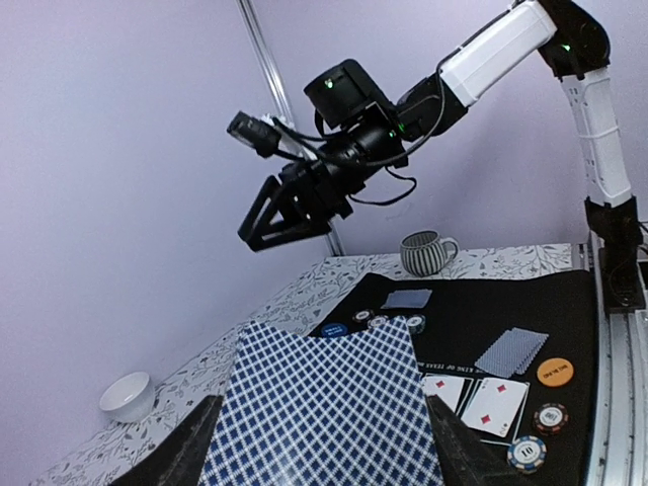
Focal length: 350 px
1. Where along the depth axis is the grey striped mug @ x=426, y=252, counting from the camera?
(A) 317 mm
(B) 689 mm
B
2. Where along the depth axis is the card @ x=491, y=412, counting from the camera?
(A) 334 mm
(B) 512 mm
A
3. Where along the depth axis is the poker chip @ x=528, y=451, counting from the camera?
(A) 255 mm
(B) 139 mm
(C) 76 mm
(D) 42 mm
A
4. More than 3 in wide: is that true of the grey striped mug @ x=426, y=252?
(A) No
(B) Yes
B
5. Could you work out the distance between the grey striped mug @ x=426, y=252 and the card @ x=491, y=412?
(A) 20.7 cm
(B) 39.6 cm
B
